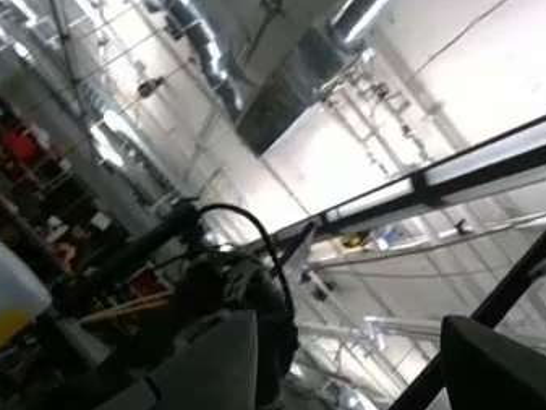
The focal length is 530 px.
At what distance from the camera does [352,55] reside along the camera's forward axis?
2.76 m

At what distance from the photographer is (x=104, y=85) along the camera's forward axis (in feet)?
16.21

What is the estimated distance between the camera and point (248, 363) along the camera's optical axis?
0.09 m

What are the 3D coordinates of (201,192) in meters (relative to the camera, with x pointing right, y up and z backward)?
(-0.712, 0.124, -5.386)

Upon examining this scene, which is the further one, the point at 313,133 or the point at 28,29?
the point at 28,29

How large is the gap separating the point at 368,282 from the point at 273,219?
108.1cm

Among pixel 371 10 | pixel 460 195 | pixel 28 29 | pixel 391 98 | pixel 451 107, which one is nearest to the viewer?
pixel 460 195

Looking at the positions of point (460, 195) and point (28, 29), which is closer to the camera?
point (460, 195)

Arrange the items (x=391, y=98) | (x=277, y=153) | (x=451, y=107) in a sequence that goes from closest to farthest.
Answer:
(x=451, y=107) → (x=391, y=98) → (x=277, y=153)

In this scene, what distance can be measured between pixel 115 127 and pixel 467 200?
366.3 cm

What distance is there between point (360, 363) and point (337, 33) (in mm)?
3316

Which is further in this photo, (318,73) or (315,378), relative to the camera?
(315,378)

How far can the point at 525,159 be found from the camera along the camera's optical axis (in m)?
1.81

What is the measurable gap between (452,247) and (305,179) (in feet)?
4.18

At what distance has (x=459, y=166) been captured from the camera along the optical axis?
6.927 ft

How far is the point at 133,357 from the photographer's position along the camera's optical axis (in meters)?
0.69

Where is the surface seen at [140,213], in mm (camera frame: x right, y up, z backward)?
(-1222, -81, -4942)

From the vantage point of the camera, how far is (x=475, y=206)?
10.948 ft

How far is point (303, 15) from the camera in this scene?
3.38 m

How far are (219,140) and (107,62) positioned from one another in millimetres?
1191

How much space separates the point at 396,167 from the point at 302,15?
1130 millimetres

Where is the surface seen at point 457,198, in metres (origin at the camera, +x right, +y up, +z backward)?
(0.790, 0.027, -2.208)

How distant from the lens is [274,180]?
4.60 meters
